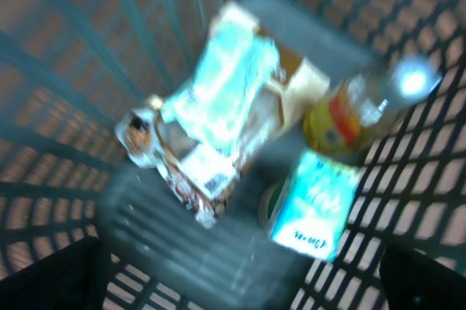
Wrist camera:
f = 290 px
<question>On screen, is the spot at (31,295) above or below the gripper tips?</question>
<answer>Below.</answer>
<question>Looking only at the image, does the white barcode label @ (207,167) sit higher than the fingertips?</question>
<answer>Yes.</answer>
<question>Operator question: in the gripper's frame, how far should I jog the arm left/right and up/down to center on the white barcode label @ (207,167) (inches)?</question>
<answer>Left: 1.3 inches, down: 2.7 inches.</answer>
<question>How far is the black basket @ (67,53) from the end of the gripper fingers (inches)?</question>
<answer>About 6.0 inches.</answer>
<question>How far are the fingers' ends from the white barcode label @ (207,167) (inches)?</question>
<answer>About 7.6 inches.</answer>
